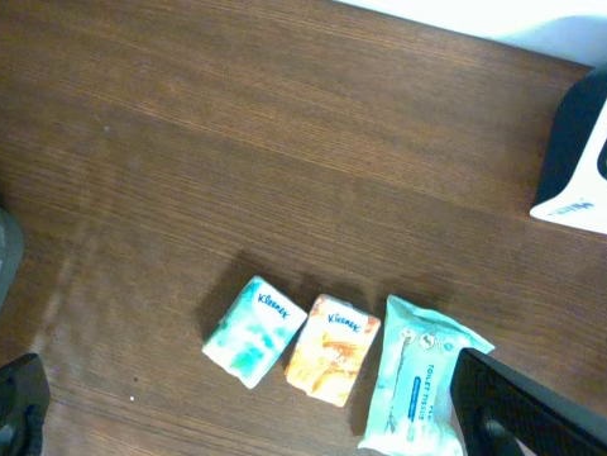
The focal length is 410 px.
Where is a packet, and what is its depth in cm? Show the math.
Pixel: (261, 322)
Edge pixels: (225, 370), (282, 294)
Apparent size = sqrt((282 - 225)^2 + (370 - 294)^2) = 95 px
Actual size: about 7.6 cm
Distance = focal length * actual size / apparent size = 410 * 7.6 / 95 = 32.8 cm
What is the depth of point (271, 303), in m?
0.329
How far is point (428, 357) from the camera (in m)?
0.306
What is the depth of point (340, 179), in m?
0.362
